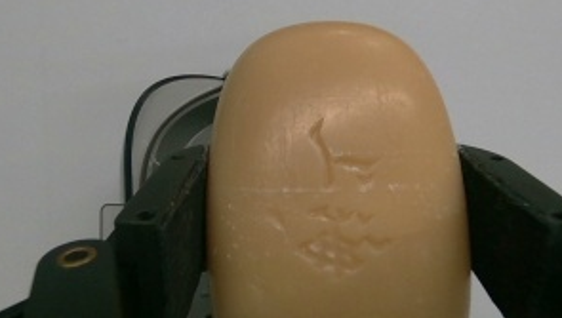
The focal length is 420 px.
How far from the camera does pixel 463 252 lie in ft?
0.273

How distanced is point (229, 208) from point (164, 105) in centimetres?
7.5

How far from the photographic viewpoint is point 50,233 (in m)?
0.176

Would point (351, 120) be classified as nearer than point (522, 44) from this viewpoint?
Yes

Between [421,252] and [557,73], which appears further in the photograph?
[557,73]

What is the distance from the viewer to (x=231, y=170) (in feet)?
0.276

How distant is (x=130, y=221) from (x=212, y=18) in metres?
0.190

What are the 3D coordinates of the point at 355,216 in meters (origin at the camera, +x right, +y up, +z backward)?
(0.014, -0.011, -0.078)

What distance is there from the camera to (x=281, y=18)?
23.7 centimetres

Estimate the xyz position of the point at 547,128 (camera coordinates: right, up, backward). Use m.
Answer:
(0.141, 0.016, -0.214)

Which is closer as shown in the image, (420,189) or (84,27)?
(420,189)

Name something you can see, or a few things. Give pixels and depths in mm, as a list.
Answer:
- light-coloured soap dish (168, 117): 148 mm
- tan oval soap bar (338, 208): 79 mm

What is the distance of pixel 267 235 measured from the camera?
0.260 feet

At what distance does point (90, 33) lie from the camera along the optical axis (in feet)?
0.737

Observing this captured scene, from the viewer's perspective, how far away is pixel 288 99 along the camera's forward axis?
8.5 centimetres

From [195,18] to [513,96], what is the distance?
0.182 meters

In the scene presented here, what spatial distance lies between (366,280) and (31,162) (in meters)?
0.174

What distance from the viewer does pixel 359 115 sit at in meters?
0.084
